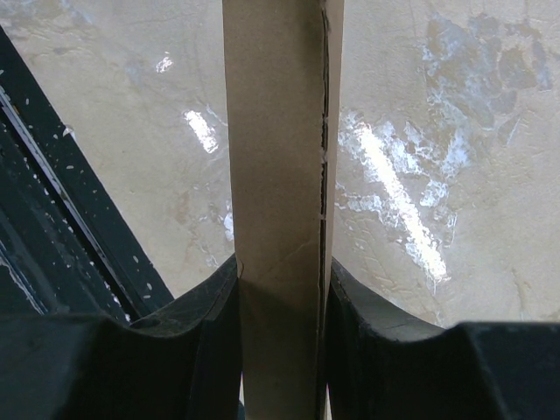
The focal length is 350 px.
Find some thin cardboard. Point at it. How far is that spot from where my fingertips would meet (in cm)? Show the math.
Where the fingertips would meet: at (283, 256), depth ≈ 14.9 cm
Thin cardboard: at (283, 44), depth ≈ 8.9 cm
Forward = object depth - fingertip depth = 8.9 - 14.9 = -6.0 cm
Right of the fingertips ≈ 0.0 cm
Down from the fingertips ≈ -6.3 cm
Distance = sqrt(forward^2 + right^2 + down^2) = sqrt((-6.0)^2 + 0.0^2 + (-6.3)^2) = 8.7 cm
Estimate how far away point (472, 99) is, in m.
0.231
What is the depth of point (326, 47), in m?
0.089
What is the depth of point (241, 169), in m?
0.103
